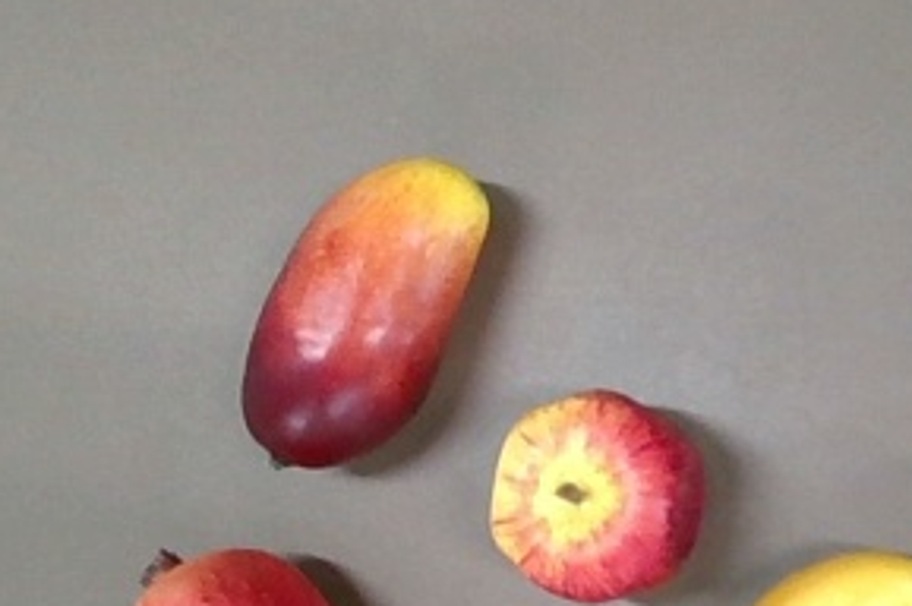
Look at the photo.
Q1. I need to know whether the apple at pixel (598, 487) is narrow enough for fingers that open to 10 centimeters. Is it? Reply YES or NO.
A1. YES

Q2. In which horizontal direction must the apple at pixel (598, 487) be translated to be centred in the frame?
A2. left

